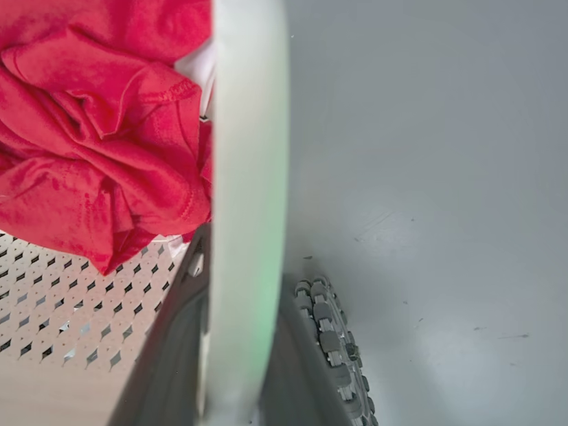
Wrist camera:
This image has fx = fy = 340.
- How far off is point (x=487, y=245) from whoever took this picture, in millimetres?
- Approximately 483 mm
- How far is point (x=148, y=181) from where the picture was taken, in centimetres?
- Approximately 17.2 cm
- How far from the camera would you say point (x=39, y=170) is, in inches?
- Approximately 6.1 in
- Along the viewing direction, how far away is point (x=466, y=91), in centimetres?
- Approximately 41.8 cm
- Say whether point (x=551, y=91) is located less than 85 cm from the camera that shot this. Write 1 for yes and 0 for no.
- 1
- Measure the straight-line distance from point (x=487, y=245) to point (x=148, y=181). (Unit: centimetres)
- Approximately 45.7 cm
